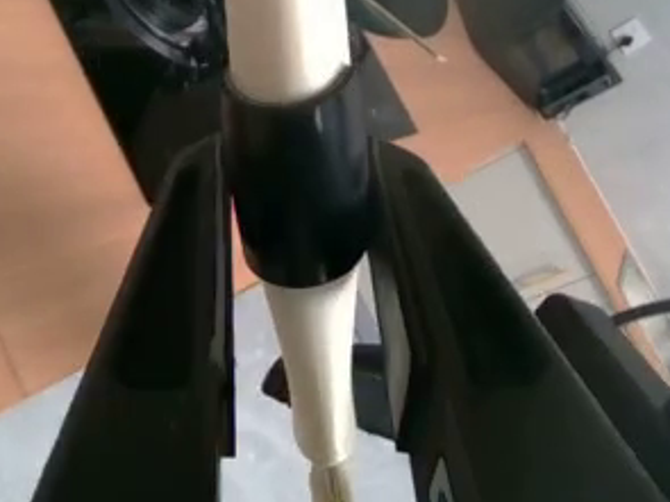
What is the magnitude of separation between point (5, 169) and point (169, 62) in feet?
0.749

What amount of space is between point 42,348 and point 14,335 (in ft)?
0.073

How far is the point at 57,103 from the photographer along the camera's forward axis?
58.8cm

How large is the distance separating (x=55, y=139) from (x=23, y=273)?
0.126 meters

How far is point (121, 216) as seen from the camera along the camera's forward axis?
611 mm

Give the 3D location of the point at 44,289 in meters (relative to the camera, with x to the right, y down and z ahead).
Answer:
(-0.210, 0.028, 0.513)

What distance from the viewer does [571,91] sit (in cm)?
166.5

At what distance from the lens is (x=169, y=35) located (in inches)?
26.38

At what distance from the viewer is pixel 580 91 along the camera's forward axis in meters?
1.675

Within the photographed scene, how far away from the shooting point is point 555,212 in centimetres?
153.1

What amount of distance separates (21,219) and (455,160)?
0.857 meters

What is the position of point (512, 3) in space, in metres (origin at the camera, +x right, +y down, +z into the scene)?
(0.382, -0.545, 1.643)

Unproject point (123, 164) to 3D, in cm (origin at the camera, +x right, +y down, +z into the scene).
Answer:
(-18.9, -7.7, 63.7)

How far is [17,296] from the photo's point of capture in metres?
0.489

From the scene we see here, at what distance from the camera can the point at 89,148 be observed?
60.2 centimetres

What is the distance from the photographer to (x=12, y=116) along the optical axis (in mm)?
535
